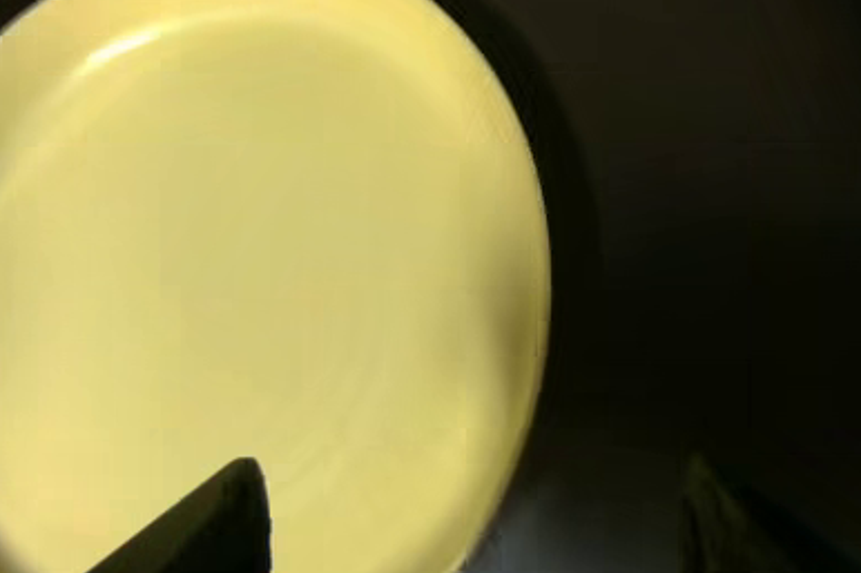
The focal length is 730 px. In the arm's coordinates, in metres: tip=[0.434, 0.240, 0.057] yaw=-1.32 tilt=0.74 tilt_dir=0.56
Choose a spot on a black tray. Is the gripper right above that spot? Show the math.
Black tray: pixel (835, 59)
Spot straight below the gripper: (541, 497)
Offset right in the picture ≈ 0.068 m
Offset up in the picture ≈ 0.092 m
Picture right, in the arm's axes = (cos(yaw), sin(yaw)) = (cos(-1.32), sin(-1.32)) = (0.248, -0.969)
Picture up, in the arm's axes = (-sin(yaw), cos(yaw)) = (0.969, 0.248)
Move = offset right · picture right + offset up · picture up = 0.068 · (0.248, -0.969) + 0.092 · (0.969, 0.248) = (0.106, -0.043) m
Goal = tip + move = (0.434, 0.240) + (0.106, -0.043) = (0.540, 0.197) m
Length of the move = √(0.106² + (-0.043)²) = 0.114 m
Lined up (within 0.02 m)? 0.114 ≥ 0.02, so no
